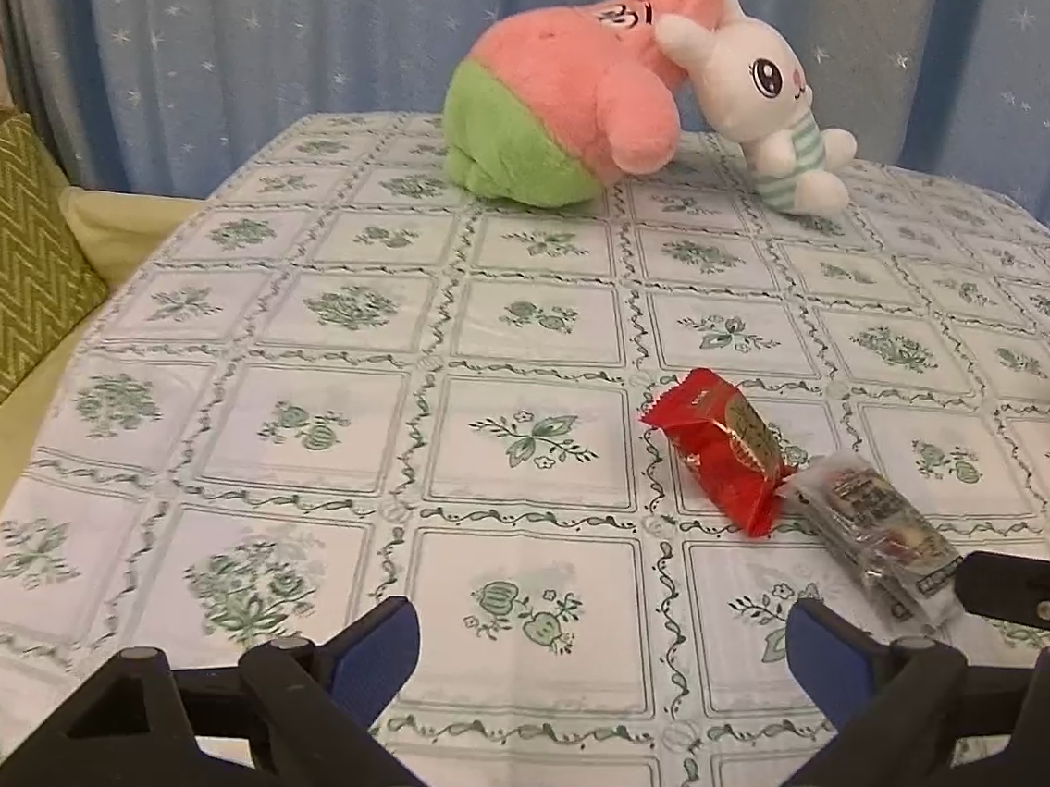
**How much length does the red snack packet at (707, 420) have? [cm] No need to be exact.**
6 cm

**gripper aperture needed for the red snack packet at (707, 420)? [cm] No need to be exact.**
3 cm

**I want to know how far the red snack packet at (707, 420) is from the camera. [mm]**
253 mm

